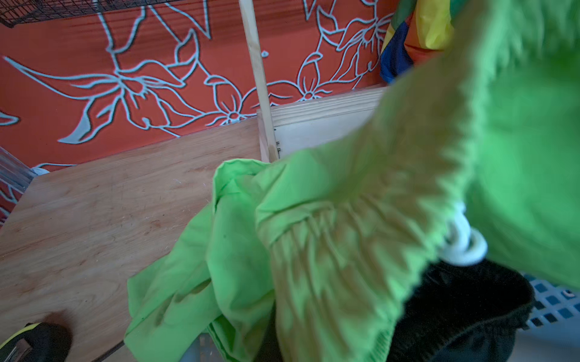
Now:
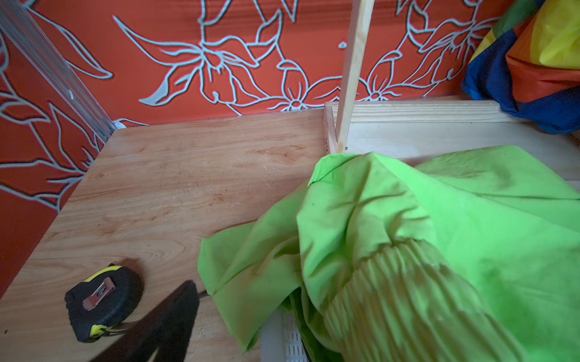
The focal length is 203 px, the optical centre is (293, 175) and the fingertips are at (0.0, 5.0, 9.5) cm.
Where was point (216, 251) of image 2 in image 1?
[143, 287]
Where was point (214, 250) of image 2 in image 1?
[140, 287]
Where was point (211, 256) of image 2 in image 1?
[136, 294]
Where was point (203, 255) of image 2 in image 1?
[130, 293]
